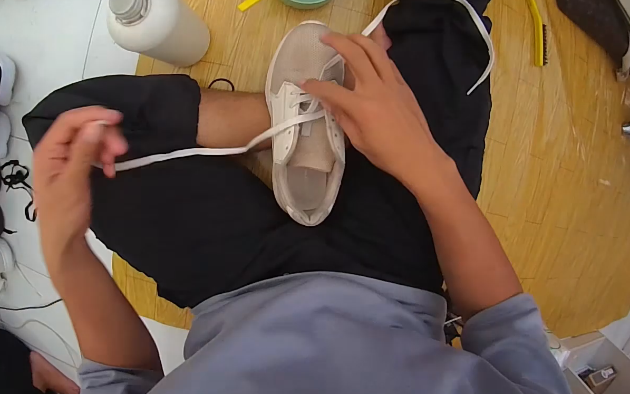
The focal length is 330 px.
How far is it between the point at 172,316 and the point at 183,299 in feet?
0.651

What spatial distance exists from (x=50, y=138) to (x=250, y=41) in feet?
1.100

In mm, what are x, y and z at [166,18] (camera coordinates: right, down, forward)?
(-142, -173, 257)

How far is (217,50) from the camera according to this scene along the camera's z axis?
1.451 feet

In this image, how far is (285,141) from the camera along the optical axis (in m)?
0.345

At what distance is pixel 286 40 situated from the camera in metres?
0.363

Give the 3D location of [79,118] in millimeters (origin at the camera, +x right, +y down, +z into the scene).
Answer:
(-188, -59, 204)

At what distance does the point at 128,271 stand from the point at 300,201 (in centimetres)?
36.3

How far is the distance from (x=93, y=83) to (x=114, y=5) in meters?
0.140

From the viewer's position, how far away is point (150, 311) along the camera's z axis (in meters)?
0.546

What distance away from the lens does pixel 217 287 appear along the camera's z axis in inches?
15.49

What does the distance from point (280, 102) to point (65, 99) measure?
0.280 metres

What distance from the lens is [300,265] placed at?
0.380 metres

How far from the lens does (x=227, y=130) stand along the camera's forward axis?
391mm

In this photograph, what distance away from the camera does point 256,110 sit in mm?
409

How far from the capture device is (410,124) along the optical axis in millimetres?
299

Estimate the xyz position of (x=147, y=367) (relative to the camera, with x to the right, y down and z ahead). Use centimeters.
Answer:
(-19.5, 22.0, 32.4)

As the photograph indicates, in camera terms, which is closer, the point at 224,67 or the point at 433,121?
the point at 433,121

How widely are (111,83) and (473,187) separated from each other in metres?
0.475
